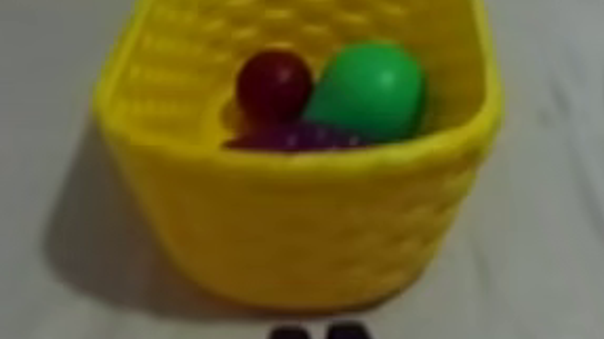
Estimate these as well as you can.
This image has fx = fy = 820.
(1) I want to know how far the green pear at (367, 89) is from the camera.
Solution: 441 mm
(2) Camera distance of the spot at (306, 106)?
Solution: 470 mm
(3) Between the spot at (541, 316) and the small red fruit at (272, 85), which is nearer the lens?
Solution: the spot at (541, 316)
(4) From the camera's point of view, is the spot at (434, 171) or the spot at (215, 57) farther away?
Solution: the spot at (215, 57)
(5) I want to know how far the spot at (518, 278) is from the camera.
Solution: 414 mm
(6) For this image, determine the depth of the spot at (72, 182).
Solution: 487 mm
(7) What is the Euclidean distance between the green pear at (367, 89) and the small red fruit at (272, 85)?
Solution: 67 mm
